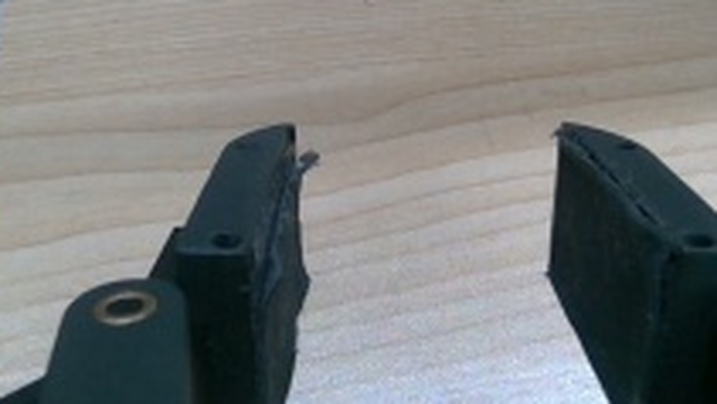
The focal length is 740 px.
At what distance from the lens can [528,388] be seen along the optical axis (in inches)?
6.19

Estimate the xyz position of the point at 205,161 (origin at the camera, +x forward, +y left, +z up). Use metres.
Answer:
(0.187, 0.039, 0.011)

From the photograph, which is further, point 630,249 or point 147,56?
point 147,56

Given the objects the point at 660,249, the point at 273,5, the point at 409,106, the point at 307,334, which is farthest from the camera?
the point at 273,5

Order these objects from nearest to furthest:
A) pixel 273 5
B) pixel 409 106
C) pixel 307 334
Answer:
pixel 307 334 < pixel 409 106 < pixel 273 5

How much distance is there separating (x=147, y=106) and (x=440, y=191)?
0.266 ft

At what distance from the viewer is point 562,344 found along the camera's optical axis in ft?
0.534

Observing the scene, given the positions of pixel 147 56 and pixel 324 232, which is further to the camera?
pixel 147 56

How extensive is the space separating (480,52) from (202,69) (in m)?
0.079

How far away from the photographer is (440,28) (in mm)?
215

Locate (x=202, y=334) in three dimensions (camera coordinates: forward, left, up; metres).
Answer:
(0.077, 0.016, -0.013)

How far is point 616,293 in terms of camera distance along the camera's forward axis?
0.084 meters

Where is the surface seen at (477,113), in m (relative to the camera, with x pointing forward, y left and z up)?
(0.197, -0.032, 0.024)

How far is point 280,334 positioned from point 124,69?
14.0cm

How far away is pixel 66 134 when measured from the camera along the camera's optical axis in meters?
0.190

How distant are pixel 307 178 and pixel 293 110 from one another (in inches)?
0.88

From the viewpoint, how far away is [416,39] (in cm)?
21.2

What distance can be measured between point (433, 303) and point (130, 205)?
0.249 ft

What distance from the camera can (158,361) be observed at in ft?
0.212

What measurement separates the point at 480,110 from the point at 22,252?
0.393 feet

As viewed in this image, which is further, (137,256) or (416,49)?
(416,49)

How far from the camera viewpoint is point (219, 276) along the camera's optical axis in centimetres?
7.5

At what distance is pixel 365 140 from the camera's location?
0.628 ft
